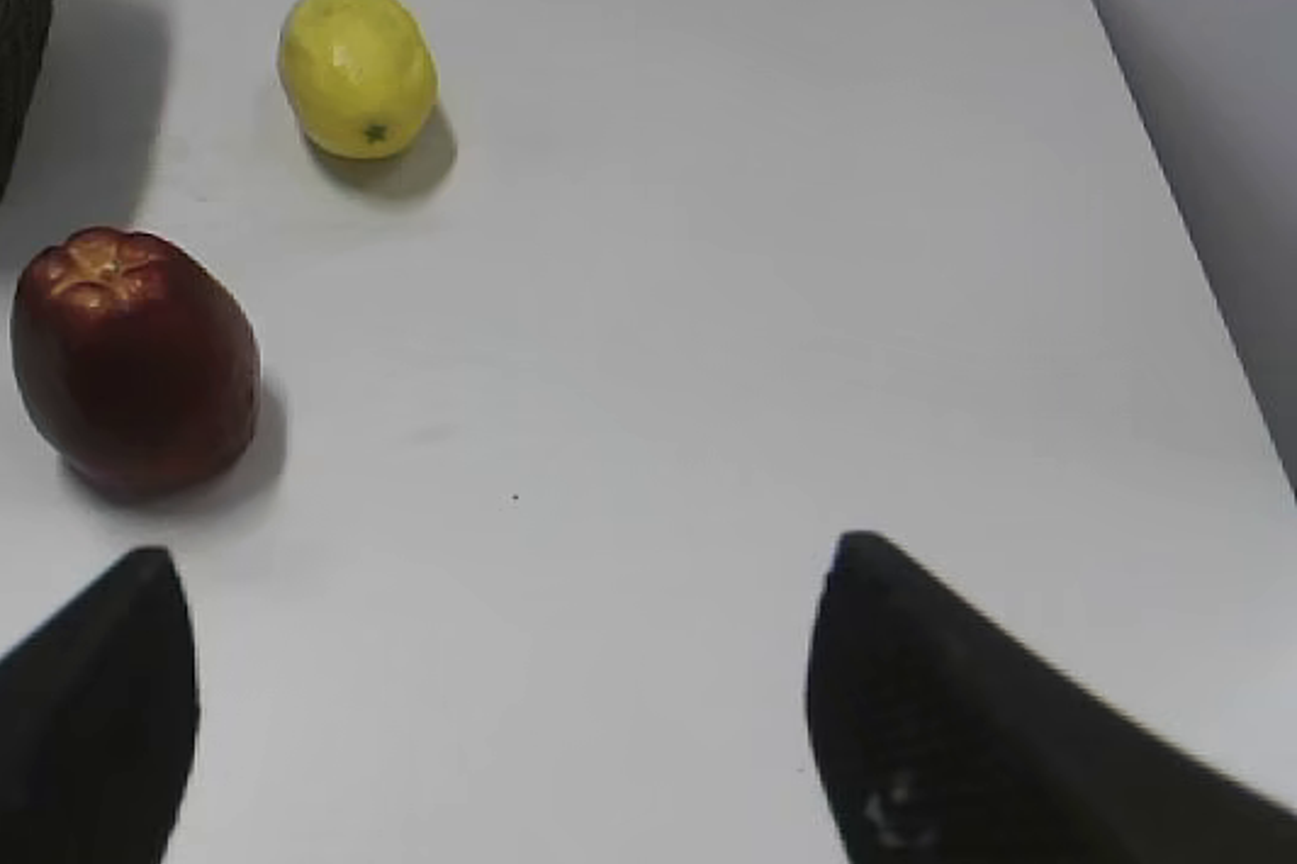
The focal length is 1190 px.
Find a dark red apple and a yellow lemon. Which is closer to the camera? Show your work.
Dark red apple: pixel (135, 361), depth ~ 34.0 cm
Yellow lemon: pixel (361, 69), depth ~ 43.8 cm
Depths: 34.0 < 43.8
Closer to the camera: dark red apple
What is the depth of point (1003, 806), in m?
0.08
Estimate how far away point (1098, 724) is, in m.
0.09
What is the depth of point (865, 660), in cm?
10.7
